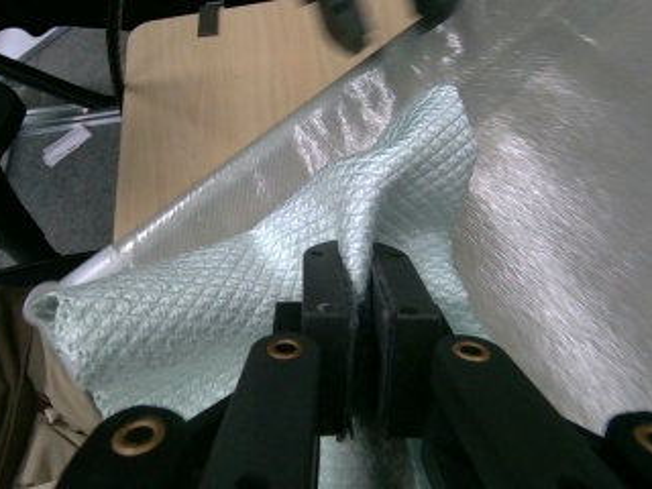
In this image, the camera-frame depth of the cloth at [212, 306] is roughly 115 mm.
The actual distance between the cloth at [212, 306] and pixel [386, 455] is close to 56 mm.
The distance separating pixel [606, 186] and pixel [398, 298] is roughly 339 mm.
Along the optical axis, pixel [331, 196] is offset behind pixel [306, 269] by 41 mm.
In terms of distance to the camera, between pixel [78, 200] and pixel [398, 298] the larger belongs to pixel [78, 200].
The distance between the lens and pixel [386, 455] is 88 mm.
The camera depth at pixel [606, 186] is 349 mm.
